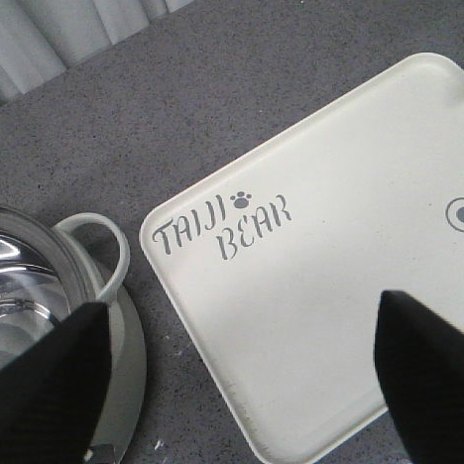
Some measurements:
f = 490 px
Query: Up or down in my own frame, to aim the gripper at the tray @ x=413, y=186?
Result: Move the gripper down.
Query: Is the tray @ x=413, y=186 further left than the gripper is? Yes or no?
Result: No
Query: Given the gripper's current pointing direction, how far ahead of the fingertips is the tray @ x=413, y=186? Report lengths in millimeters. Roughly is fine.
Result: 343 millimeters more.
